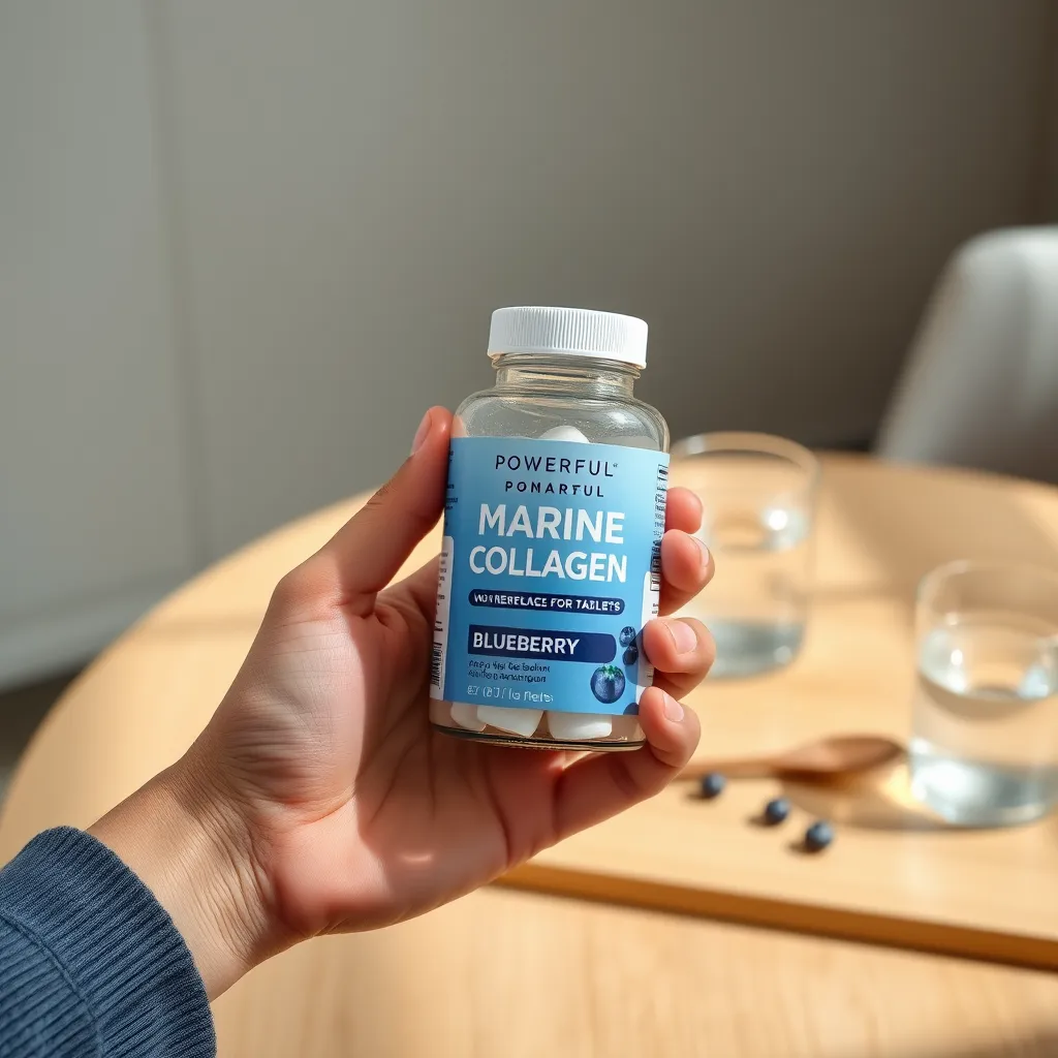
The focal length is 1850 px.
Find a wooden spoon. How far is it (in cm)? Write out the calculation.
Pixel: (808, 759)
Edges: (679, 775), (901, 749)
Size in pixels = √((901 − 679)² + (775 − 749)²) = 224 px
Actual size ≈ 7.4 cm
Depth = focal length × actual size ÷ size in pixels = 1850 × 7.4 ÷ 224 = 61.1 cm
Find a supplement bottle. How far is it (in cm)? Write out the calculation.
Pixel: (550, 538)
Edges: (531, 745), (572, 310)
Size in pixels = √((572 − 531)² + (745 − 310)²) = 437 px
Actual size ≈ 11.8 cm
Depth = focal length × actual size ÷ size in pixels = 1850 × 11.8 ÷ 437 = 50.0 cm
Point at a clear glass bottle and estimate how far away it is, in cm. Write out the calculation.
Pixel: (567, 419)
Edges: (538, 746), (577, 311)
Size in pixels = √((577 − 538)² + (746 − 311)²) = 437 px
Actual size ≈ 12.3 cm
Depth = focal length × actual size ÷ size in pixels = 1850 × 12.3 ÷ 437 = 52.1 cm
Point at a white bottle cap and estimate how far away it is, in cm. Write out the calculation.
Pixel: (568, 334)
Edges: (492, 327), (646, 340)
Size in pixels = √((646 − 492)² + (340 − 327)²) = 155 px
Actual size ≈ 4.3 cm
Depth = focal length × actual size ÷ size in pixels = 1850 × 4.3 ÷ 155 = 51.3 cm
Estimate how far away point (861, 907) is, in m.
0.542
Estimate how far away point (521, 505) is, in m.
0.493
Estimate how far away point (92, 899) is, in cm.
49.2
